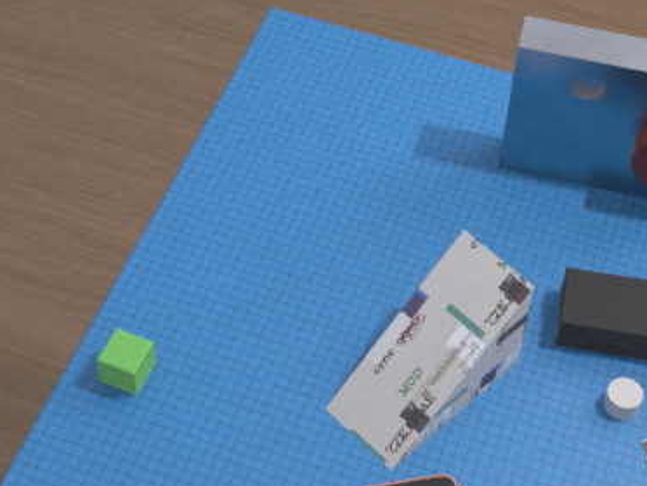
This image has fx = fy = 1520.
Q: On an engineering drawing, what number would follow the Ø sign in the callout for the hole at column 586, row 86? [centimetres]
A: 3
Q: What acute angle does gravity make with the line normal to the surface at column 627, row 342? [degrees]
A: 89
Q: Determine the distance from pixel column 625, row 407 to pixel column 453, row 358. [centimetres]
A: 12
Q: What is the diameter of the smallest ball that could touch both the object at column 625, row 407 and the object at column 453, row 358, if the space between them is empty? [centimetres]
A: 6
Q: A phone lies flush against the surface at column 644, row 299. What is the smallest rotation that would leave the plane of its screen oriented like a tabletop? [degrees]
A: 0
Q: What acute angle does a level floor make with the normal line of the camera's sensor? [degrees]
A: 53
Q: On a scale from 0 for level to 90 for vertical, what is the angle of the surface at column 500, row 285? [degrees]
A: 35
